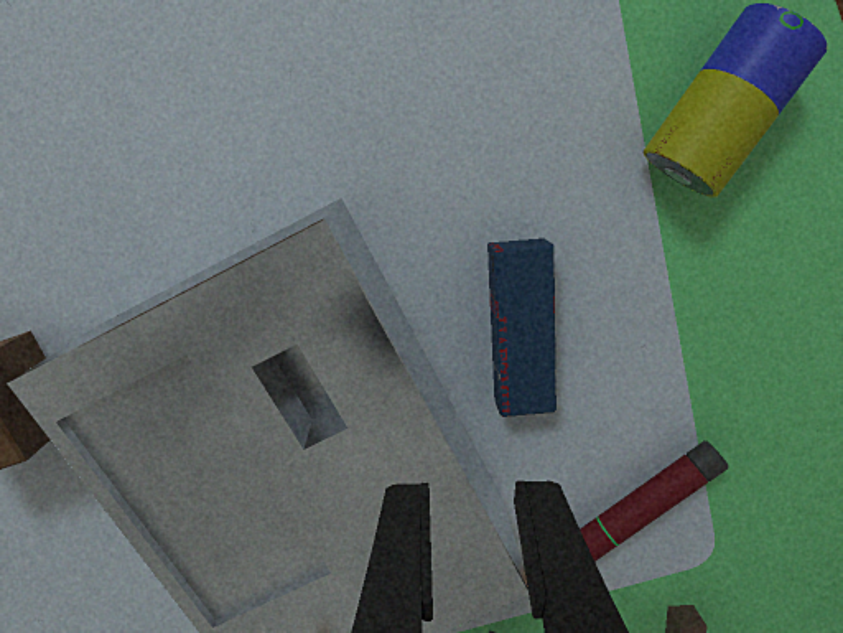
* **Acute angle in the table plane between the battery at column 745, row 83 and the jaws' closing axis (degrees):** 56
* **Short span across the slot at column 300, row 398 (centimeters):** 1.7
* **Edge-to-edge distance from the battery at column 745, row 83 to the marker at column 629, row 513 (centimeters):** 11.4
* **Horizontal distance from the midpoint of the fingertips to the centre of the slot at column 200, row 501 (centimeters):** 9.9
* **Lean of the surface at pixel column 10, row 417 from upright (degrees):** 1
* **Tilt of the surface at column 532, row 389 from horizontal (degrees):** 0
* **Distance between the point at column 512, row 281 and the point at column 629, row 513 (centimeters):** 12.8
